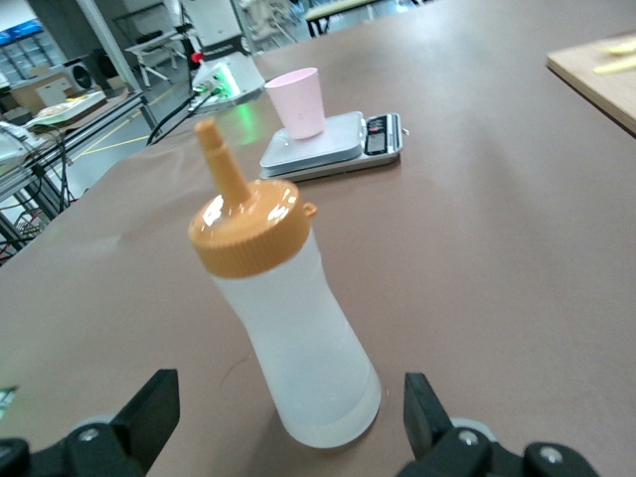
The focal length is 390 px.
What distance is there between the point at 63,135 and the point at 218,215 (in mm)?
1634

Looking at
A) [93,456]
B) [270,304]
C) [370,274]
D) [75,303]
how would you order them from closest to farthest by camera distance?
[93,456] → [270,304] → [370,274] → [75,303]

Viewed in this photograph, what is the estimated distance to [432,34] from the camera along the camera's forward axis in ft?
3.417

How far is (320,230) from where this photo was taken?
434mm

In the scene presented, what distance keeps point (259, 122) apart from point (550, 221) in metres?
0.644

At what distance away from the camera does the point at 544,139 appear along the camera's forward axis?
45.3 cm

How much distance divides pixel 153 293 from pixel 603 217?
45.0 centimetres

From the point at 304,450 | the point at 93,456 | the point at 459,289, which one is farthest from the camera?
the point at 459,289

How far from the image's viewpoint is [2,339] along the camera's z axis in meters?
0.442

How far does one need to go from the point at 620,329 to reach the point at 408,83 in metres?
0.634

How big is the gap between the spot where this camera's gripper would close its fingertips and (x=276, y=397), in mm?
69

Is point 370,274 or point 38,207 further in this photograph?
point 38,207

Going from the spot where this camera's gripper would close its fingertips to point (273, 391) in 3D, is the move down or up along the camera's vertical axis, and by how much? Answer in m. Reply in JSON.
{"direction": "down", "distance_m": 0.027}

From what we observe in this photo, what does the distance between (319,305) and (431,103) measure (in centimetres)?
55.3

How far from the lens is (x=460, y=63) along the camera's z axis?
0.774m

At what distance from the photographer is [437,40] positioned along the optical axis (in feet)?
3.205

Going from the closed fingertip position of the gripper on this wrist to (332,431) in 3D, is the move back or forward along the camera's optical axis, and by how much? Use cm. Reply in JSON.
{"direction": "forward", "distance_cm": 6.4}

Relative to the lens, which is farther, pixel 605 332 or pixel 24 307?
pixel 24 307

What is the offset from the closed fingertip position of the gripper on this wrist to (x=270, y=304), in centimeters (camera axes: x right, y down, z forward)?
(-1.1, -3.1, 0.9)

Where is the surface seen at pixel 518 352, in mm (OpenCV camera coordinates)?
(132, 75, 254)

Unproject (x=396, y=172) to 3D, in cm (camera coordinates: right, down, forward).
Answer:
(9.6, -8.6, 49.1)

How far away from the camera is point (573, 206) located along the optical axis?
35.0 cm

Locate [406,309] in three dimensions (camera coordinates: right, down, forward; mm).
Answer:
(70, 56, 310)

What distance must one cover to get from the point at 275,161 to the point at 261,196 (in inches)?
14.83

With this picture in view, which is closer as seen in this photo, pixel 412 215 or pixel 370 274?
pixel 370 274

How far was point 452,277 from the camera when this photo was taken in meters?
0.323

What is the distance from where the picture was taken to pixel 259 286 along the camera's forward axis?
165 millimetres
